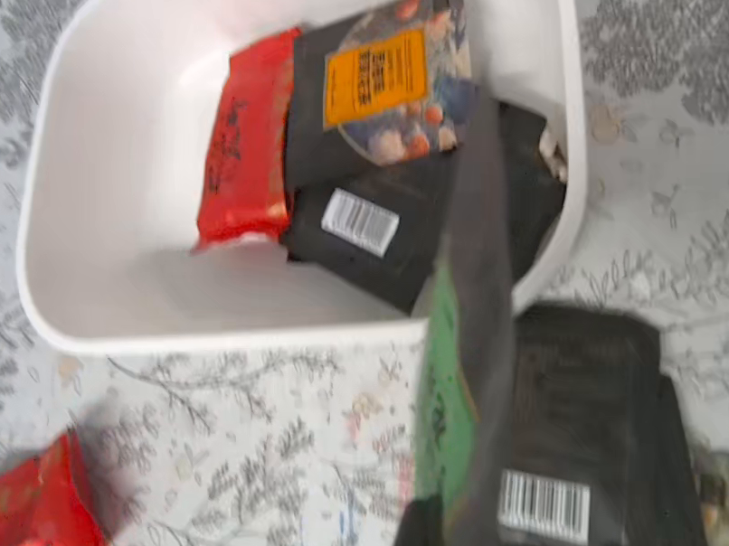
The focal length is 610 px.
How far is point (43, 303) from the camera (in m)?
0.256
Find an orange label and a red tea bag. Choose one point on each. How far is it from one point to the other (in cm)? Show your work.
Orange label: pixel (377, 77), depth ~ 26.8 cm
Red tea bag: pixel (10, 536), depth ~ 27.8 cm
Offset across the image ~ 25.8 cm
Depth offset = 27.8 - 26.8 = 1.0 cm
Distance = sqrt(offset across the image**2 + depth offset**2) = sqrt(25.8**2 + 1.0**2) = 25.8 cm
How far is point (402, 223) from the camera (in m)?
0.250
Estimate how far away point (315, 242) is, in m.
0.267
